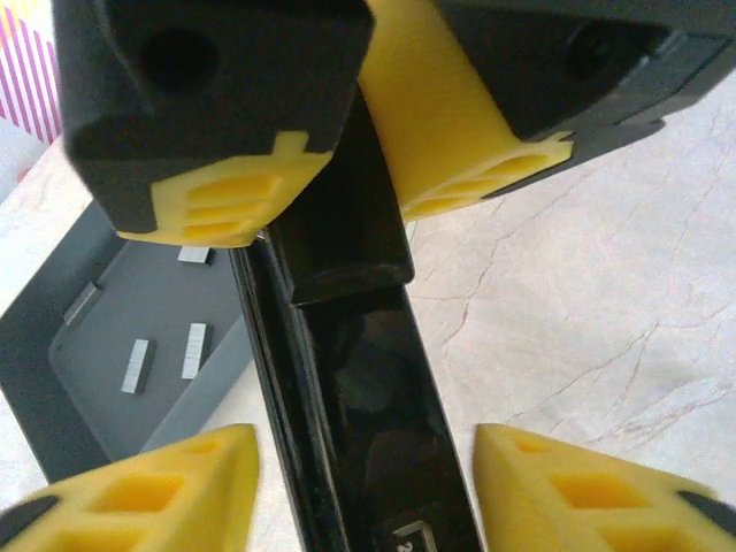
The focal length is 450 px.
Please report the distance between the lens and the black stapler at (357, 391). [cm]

about 8cm

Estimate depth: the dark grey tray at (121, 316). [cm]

about 34cm

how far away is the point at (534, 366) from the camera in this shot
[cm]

about 22cm

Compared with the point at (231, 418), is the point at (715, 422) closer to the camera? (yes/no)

yes

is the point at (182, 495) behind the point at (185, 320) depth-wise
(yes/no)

no

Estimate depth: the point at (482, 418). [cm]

about 22cm

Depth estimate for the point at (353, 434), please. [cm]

about 8cm

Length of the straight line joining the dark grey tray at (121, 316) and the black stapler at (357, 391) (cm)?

about 32cm

